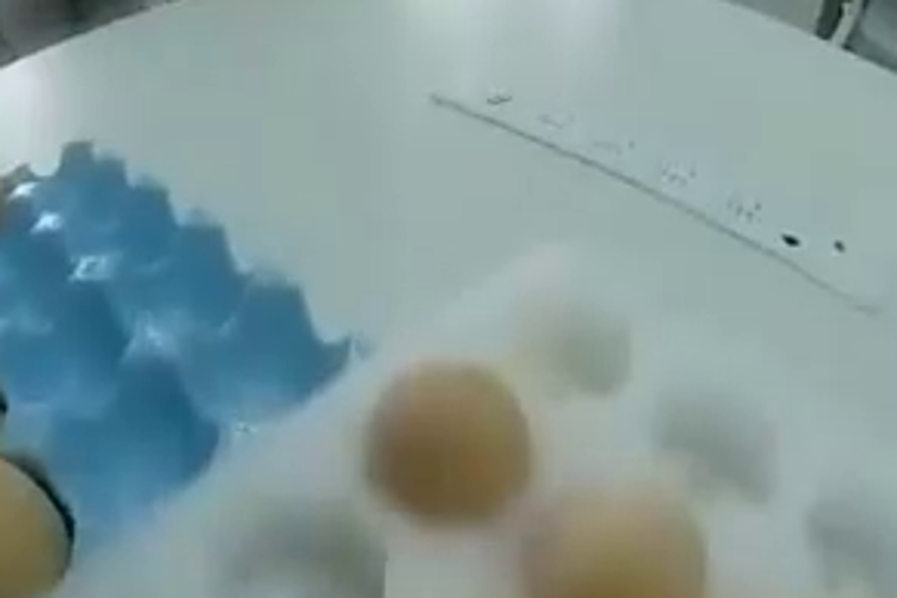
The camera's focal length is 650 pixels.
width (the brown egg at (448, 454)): 41 mm
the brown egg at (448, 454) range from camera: 151 mm
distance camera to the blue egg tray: 176 mm
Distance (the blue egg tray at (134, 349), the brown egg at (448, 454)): 102 mm
